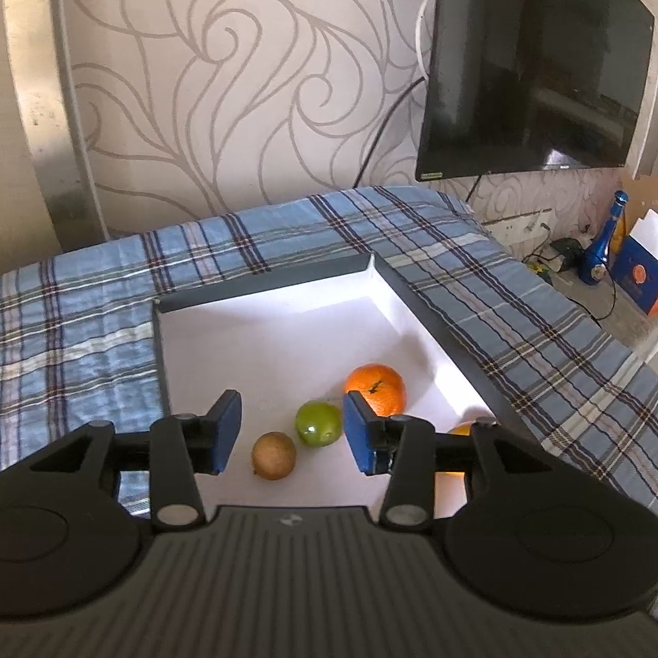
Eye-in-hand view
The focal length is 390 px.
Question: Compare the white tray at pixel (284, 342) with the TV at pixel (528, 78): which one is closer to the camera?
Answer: The white tray is nearer.

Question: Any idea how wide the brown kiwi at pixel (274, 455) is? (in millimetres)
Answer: 23 mm

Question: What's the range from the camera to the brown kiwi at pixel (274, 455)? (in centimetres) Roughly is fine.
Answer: Roughly 19 cm from the viewpoint.

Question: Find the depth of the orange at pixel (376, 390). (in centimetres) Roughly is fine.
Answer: Maybe 20 cm.

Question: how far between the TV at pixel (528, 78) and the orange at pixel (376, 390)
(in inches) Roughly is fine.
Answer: approx 25 in

